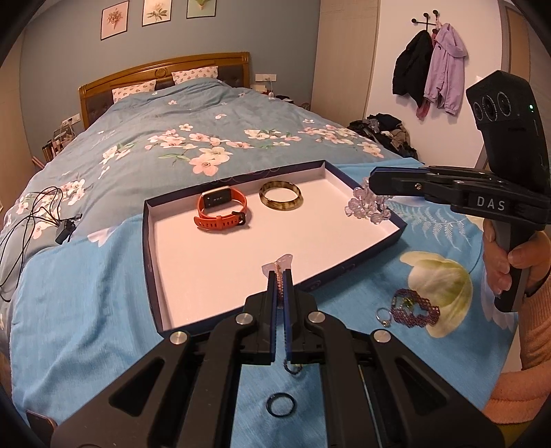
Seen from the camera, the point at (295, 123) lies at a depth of 37.4 inches.
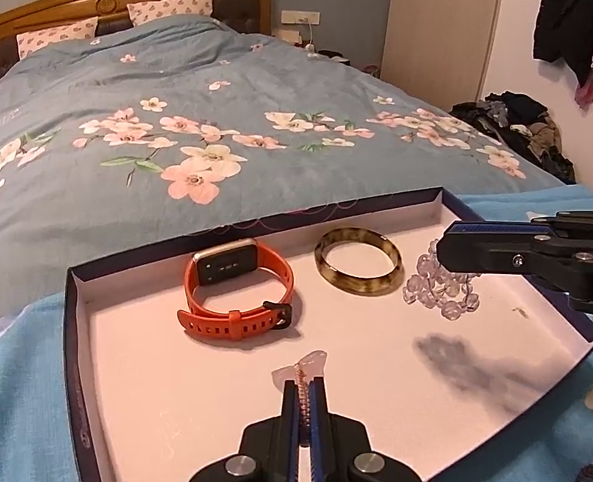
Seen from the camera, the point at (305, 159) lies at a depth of 22.0 inches.
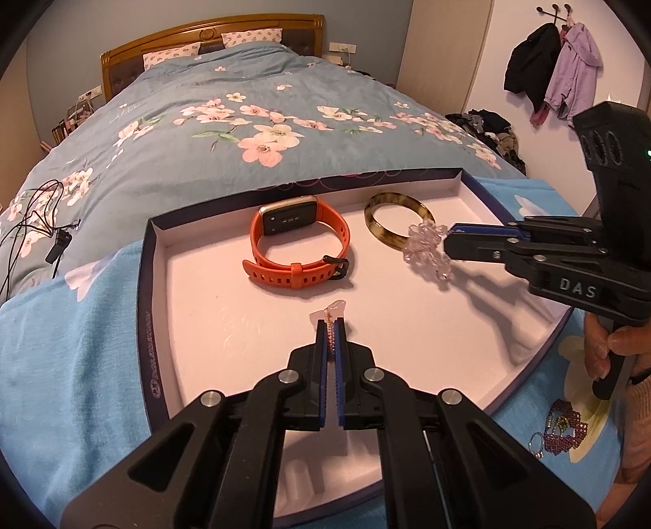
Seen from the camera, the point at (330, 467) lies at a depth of 3.6 inches.
